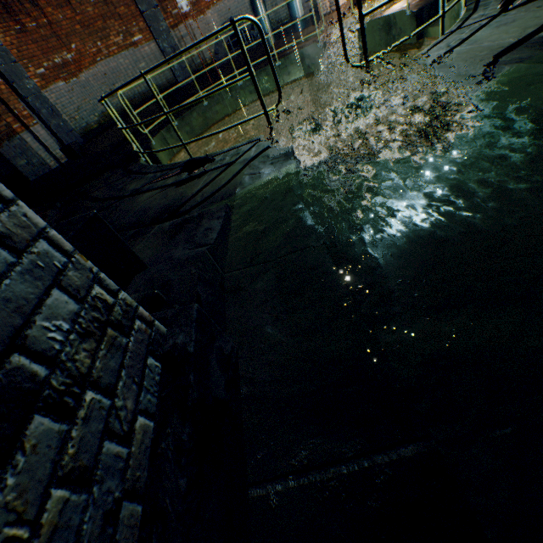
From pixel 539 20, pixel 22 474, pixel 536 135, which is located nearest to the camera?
pixel 22 474

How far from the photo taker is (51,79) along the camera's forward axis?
8.55m

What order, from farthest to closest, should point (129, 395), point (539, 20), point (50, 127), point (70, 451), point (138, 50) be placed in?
point (138, 50) → point (50, 127) → point (539, 20) → point (129, 395) → point (70, 451)

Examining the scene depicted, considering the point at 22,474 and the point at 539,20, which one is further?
the point at 539,20

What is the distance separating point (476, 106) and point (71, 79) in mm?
11826

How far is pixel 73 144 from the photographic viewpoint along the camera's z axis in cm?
841

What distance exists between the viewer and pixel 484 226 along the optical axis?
159 cm

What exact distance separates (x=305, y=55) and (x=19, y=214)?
35.7ft

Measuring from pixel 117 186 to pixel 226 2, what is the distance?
10478 mm

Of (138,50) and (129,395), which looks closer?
(129,395)

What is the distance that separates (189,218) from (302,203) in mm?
1037

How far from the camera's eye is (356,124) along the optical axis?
1014 centimetres

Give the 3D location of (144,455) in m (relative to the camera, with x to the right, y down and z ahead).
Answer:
(-0.35, 0.51, 0.76)

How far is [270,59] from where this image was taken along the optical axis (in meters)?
3.29

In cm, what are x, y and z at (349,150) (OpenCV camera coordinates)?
(93, -144, 323)

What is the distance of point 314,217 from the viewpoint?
232cm

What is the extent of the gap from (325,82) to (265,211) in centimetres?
958

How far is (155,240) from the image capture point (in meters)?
2.40

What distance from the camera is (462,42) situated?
335 centimetres

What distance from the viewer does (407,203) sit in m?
1.99

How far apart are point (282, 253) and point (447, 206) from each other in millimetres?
1144

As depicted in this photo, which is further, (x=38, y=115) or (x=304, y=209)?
(x=38, y=115)

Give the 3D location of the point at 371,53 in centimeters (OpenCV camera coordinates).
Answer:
(303, -664, 825)
